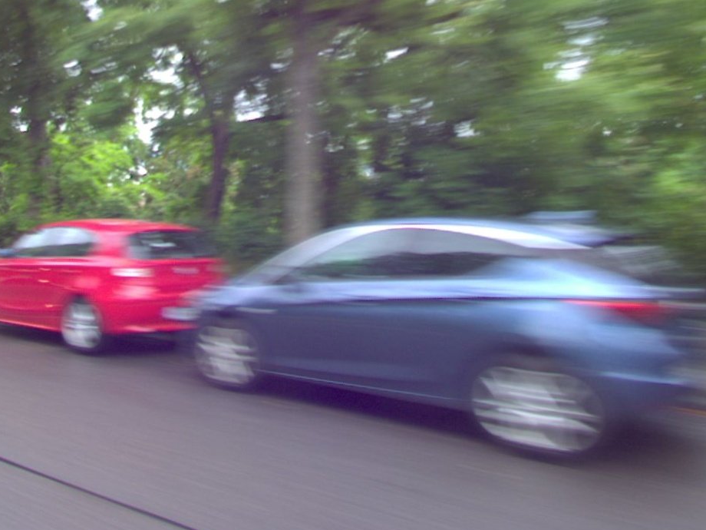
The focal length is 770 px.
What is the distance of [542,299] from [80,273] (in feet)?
16.5

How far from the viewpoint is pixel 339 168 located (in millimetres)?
16629

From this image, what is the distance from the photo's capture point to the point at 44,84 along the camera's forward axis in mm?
13409

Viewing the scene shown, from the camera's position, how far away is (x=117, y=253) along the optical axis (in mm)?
7756

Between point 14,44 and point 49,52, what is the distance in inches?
23.3

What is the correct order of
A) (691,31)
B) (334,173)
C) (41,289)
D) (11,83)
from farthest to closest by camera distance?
1. (334,173)
2. (11,83)
3. (41,289)
4. (691,31)

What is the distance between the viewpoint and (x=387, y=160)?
16609mm

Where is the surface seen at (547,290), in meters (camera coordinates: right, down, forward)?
(1.13, 0.13, 4.77)

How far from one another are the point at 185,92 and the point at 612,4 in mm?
17967

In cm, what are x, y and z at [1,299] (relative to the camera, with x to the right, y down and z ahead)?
(-424, 43, 882)

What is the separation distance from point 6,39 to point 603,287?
1115 cm

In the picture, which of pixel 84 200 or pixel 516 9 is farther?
pixel 84 200

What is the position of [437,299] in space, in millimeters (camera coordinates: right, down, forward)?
(533, 213, 5148)

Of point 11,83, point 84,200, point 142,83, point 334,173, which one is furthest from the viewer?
point 84,200

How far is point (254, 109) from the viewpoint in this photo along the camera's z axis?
1085 cm

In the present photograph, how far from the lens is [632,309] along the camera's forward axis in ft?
15.2

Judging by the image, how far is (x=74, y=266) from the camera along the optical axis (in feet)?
26.1

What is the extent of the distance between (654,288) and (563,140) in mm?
5919

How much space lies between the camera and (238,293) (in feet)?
20.5

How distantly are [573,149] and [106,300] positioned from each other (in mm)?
6151

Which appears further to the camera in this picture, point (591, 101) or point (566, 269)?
point (591, 101)

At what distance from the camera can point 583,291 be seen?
15.4ft

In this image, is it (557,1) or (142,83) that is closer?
(557,1)
